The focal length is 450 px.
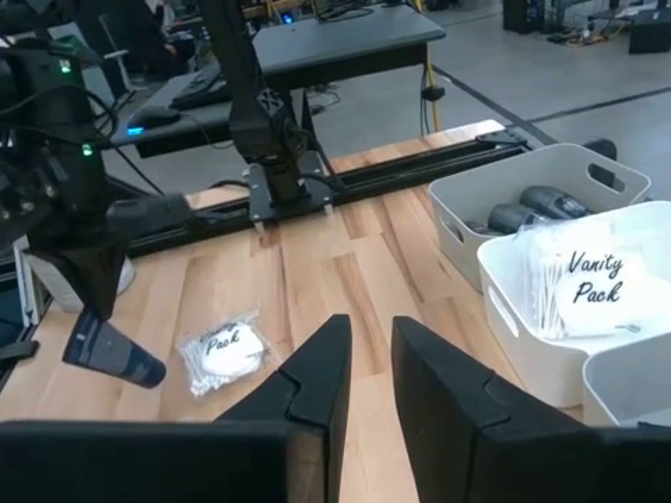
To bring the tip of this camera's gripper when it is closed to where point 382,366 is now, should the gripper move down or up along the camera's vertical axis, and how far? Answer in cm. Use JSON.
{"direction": "down", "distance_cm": 8.9}

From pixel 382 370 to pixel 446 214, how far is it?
0.180 meters

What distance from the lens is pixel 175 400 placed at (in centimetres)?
44.1

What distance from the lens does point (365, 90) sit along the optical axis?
4091 mm

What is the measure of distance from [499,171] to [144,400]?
1.528ft

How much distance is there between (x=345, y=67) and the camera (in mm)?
957

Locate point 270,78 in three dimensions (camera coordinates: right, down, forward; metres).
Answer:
(-0.138, -0.365, 0.959)

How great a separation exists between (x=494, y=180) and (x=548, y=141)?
2460 mm

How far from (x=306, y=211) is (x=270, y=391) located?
617 mm

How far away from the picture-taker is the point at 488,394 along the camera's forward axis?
67 millimetres

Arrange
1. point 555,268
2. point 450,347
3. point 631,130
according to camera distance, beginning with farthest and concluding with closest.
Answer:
1. point 631,130
2. point 555,268
3. point 450,347

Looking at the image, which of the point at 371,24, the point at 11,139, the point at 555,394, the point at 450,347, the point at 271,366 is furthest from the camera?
the point at 371,24

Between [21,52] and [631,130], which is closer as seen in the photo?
[21,52]

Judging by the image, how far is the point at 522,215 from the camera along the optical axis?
508 mm

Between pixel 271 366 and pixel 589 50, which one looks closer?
pixel 271 366

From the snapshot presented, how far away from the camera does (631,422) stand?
1.083 ft

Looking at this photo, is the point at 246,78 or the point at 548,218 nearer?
the point at 548,218

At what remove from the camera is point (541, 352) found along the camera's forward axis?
32.4 centimetres

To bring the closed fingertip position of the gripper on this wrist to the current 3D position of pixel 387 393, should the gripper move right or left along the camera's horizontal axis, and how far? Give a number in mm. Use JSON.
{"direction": "right", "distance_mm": 36}

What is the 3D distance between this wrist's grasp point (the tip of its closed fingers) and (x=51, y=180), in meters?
0.299

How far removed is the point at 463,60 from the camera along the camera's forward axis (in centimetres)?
443.7

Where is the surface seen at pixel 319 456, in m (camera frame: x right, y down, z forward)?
(-0.002, 0.023, 0.052)

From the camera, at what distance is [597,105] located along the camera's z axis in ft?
9.753

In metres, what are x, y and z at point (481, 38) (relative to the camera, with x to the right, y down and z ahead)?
(1.617, -2.357, 5.003)

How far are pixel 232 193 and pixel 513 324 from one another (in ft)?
1.887

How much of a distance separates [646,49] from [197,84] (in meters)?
3.911

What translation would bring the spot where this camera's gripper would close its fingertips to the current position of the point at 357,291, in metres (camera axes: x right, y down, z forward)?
(0.014, 0.027, 0.413)
